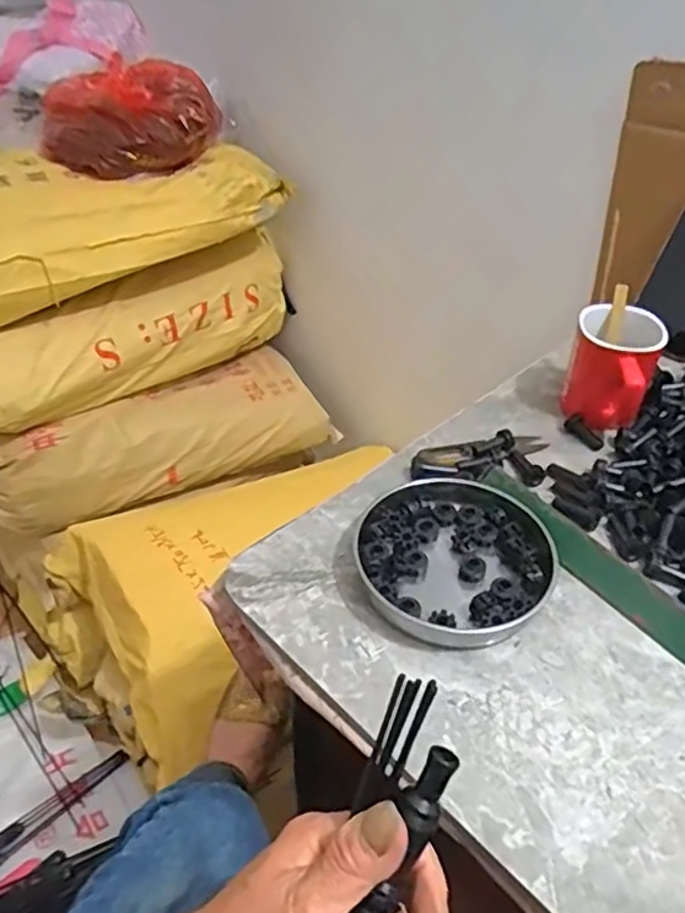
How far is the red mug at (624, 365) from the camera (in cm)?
61.4
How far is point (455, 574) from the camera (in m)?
0.487
